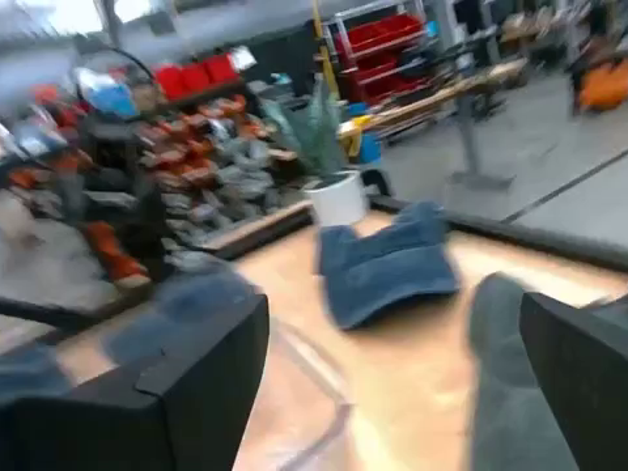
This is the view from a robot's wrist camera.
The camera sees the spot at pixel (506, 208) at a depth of 8.7 feet.
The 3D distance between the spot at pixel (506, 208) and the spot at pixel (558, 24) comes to 11.6 feet.
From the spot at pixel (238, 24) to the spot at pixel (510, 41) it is 10.7 feet.
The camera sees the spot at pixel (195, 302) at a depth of 1.6 feet.
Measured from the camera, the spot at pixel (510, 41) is 16.5 feet away.
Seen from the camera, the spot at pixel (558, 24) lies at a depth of 15.6 feet.
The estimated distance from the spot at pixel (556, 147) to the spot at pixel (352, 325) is 11.8 feet.
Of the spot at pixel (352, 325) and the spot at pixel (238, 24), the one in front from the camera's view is the spot at pixel (352, 325).
